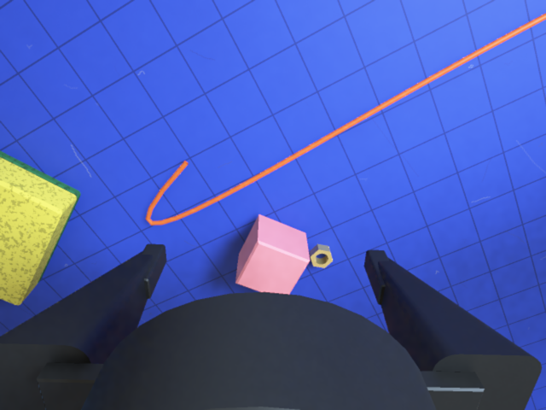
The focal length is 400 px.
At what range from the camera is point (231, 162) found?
0.284 metres

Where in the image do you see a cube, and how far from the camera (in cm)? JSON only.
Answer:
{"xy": [272, 257], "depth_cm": 27.3}

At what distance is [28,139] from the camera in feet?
0.904

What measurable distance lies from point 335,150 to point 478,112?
99mm

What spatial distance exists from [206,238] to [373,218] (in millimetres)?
131

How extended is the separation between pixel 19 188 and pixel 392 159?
0.254 metres

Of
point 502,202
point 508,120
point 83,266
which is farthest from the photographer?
point 83,266

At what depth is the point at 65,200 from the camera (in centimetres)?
27.6

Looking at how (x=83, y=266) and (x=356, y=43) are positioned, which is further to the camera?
(x=83, y=266)

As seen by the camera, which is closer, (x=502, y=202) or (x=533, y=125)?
(x=533, y=125)

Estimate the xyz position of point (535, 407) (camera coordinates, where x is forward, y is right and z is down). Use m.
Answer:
(0.408, 0.271, 0.208)

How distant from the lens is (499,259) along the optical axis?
32.4cm

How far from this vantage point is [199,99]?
0.865 feet

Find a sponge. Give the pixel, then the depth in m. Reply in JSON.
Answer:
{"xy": [29, 225], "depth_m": 0.269}

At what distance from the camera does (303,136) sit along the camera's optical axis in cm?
27.6

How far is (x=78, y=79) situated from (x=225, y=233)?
0.147m

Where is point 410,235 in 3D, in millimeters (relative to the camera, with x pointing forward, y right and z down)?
(313, 109, 24)

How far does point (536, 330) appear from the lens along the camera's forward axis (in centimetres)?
35.9

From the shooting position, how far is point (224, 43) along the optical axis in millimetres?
248

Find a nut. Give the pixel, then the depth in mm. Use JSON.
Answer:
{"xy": [321, 260], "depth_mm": 319}
